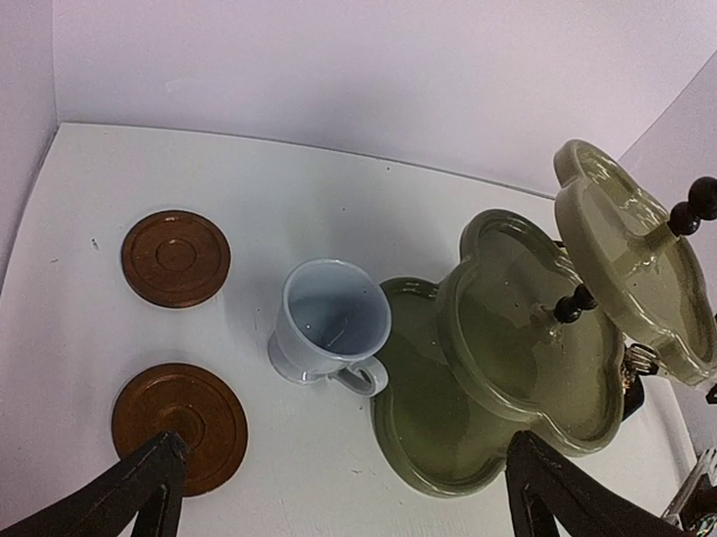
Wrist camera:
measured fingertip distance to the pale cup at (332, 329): 24.4 cm
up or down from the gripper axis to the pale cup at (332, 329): down
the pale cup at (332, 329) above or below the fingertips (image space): above
